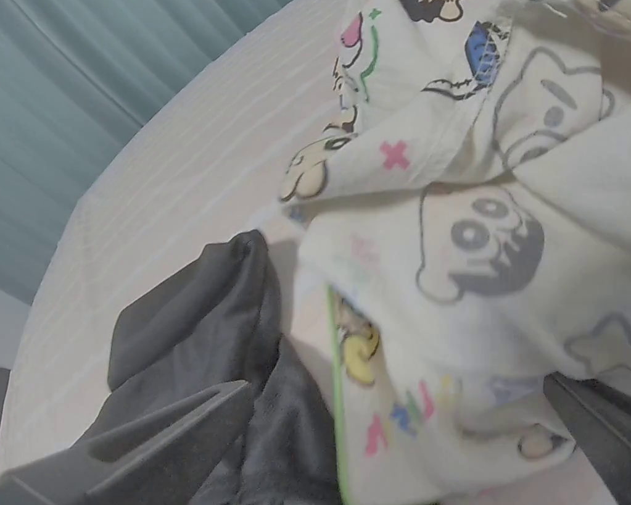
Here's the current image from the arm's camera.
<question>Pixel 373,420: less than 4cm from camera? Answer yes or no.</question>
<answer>No.</answer>
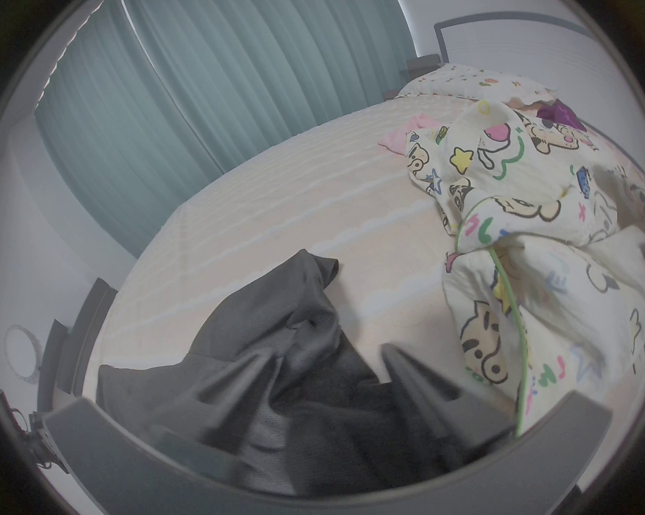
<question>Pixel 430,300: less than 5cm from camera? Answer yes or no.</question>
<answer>No.</answer>
